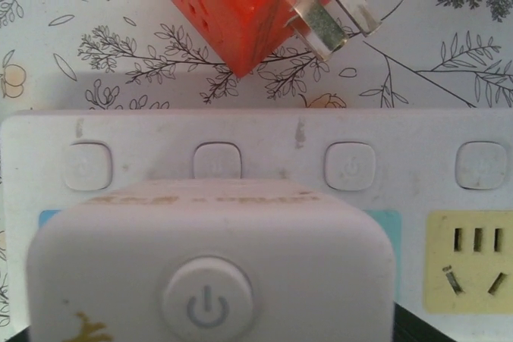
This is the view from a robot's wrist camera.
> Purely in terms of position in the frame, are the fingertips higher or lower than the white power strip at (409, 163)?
lower
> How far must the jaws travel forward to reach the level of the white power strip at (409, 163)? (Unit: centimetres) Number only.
2.5
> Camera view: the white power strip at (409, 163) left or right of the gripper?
right
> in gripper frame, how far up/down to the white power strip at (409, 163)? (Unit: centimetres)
3.4 up
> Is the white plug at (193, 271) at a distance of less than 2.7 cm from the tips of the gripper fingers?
no
